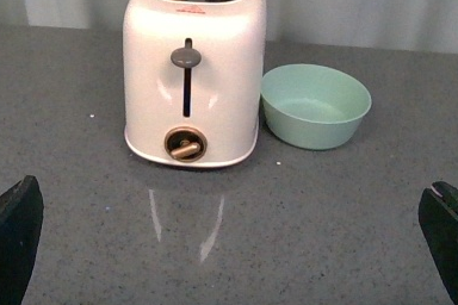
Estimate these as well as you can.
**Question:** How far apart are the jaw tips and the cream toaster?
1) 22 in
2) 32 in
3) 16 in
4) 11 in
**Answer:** 4

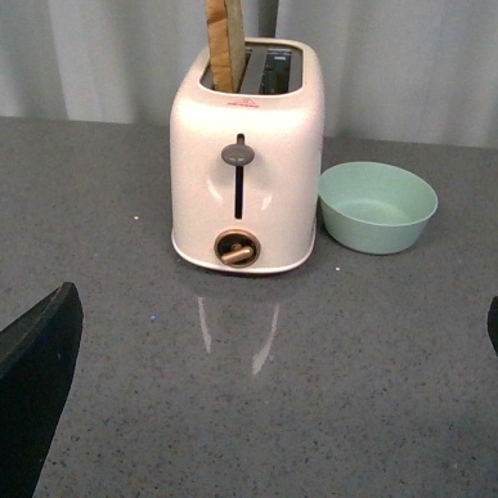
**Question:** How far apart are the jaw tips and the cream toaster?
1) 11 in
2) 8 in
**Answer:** 1

